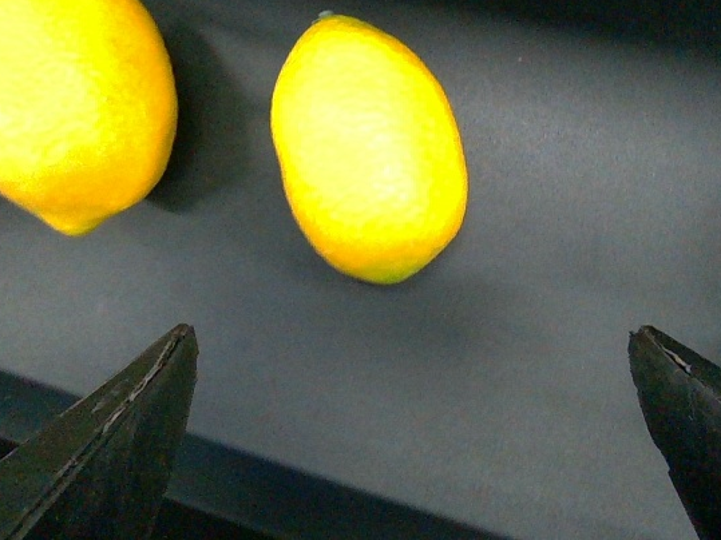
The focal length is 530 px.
Forward distance along the tool axis, fingertips to the lemon at (63, 84)? Measure in cm. Leave out the unit. Answer: 7.9
Given the wrist camera frame, should the end effector be moved up or down to point directly at the lemon at (63, 84)? Answer: up
